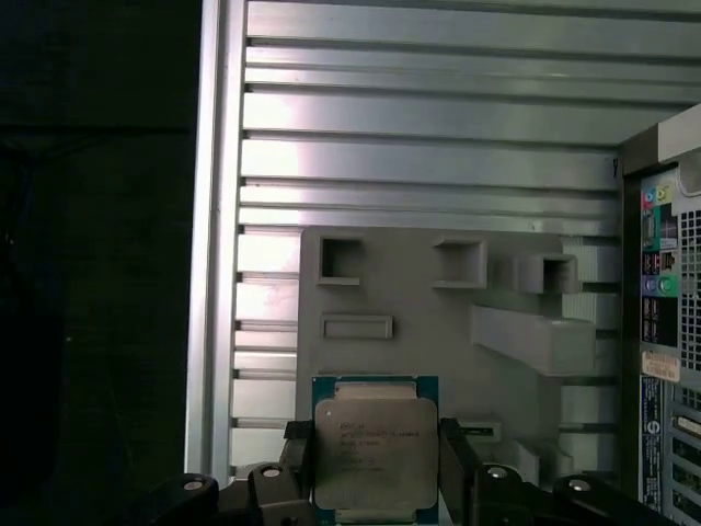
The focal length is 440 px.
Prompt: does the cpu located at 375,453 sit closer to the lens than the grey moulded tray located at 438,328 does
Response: Yes

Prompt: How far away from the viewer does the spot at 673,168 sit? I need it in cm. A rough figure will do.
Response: About 32 cm.

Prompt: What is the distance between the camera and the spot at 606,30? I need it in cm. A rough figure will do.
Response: Somewhere near 37 cm.

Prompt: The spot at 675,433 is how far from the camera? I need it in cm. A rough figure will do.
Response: Somewhere near 33 cm.

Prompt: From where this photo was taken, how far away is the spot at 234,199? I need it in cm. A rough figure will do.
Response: 36 cm from the camera.

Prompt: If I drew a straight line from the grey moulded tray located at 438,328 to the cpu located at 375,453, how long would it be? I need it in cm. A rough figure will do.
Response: roughly 22 cm

